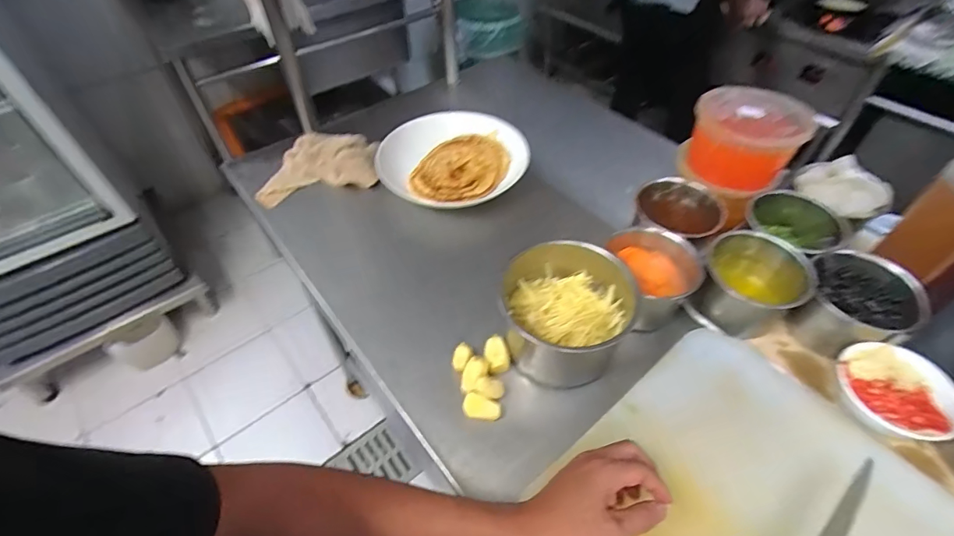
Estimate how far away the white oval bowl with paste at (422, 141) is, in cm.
77.9
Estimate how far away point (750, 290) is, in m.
0.519
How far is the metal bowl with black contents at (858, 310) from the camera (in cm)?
54.9
